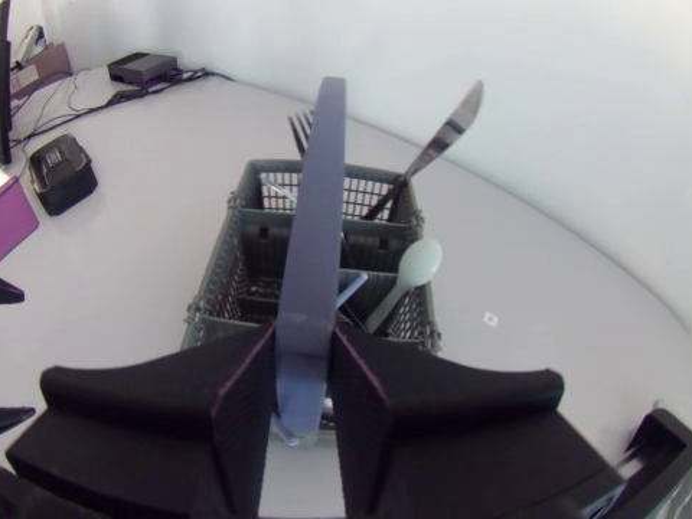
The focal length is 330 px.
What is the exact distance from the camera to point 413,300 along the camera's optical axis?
23.0cm

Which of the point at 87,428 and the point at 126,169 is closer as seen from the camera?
the point at 87,428

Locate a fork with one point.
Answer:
[302, 147]

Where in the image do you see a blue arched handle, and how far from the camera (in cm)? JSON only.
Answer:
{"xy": [319, 202], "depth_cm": 11.5}

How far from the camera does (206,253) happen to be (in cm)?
35.6

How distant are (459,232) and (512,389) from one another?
0.409 meters

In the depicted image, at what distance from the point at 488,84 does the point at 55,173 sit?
690 mm

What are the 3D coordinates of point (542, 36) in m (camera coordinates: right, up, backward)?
(0.298, 0.309, -0.327)

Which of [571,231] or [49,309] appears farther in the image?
[571,231]

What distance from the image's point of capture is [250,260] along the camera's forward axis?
0.904 ft

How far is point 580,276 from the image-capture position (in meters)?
0.414

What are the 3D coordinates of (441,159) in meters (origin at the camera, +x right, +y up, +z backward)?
(0.173, 0.174, -0.545)

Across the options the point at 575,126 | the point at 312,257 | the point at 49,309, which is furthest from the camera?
the point at 575,126

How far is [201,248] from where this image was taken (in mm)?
359

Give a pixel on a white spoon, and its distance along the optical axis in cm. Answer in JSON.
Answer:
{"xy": [414, 267], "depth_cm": 22.5}

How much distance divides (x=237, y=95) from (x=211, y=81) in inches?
5.16

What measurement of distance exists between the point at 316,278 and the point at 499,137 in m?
0.506

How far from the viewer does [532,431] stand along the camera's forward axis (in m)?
0.043

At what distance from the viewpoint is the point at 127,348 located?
267mm

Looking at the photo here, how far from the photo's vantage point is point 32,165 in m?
0.350

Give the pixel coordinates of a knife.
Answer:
[437, 137]
